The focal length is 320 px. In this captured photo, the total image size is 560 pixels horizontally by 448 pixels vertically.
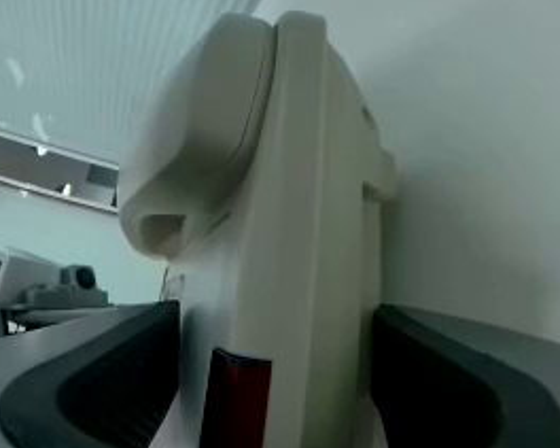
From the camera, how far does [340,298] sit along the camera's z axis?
0.235 feet

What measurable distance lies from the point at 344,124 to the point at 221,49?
0.036 meters

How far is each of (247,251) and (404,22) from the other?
12.8cm

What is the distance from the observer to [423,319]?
0.254 feet

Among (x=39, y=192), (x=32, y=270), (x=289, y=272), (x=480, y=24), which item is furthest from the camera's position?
(x=39, y=192)

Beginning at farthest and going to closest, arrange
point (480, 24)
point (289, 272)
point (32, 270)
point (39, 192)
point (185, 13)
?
point (39, 192), point (185, 13), point (32, 270), point (480, 24), point (289, 272)

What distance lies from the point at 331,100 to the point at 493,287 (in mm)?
66

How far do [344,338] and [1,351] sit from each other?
72 mm

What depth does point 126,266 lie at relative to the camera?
1.748 m

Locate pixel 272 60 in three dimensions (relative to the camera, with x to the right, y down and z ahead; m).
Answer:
(-0.002, -0.039, 0.070)

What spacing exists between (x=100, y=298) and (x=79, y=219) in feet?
5.781

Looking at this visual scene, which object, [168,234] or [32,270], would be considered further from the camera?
[32,270]

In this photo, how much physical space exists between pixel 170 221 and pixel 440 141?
0.323ft

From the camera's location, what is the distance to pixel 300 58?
0.228 feet

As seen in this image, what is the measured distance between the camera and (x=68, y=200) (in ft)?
5.481

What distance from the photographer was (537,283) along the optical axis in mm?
68

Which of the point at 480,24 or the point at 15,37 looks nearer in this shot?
the point at 480,24

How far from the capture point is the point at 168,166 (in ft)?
0.238

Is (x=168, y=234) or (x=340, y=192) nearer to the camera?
(x=340, y=192)

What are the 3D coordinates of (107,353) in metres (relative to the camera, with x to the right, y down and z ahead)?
(-0.034, 0.027, 0.060)

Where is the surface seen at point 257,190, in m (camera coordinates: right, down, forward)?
(-0.005, -0.007, 0.066)

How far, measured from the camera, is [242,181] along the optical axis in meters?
0.073

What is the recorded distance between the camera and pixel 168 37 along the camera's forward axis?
0.500 metres
